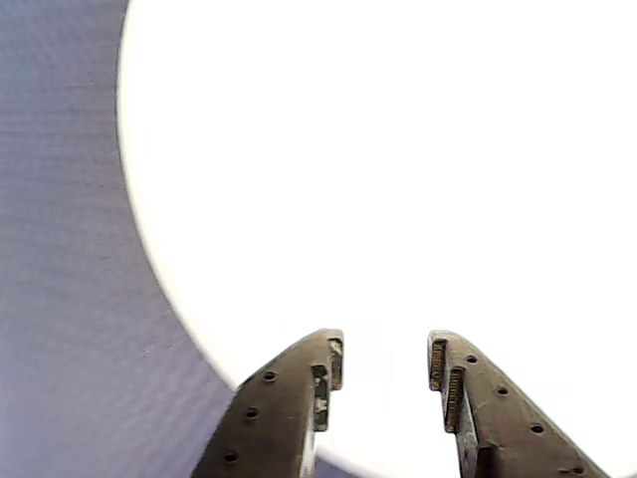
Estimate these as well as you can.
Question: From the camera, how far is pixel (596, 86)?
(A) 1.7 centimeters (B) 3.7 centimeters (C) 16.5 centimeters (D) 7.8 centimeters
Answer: (C) 16.5 centimeters

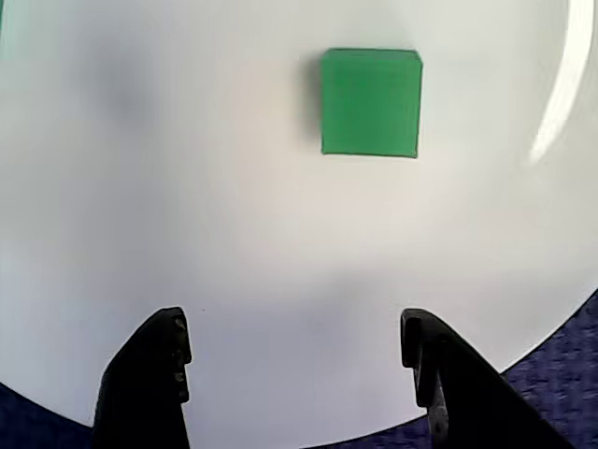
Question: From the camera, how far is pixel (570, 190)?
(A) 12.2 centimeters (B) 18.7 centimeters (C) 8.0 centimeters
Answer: (A) 12.2 centimeters

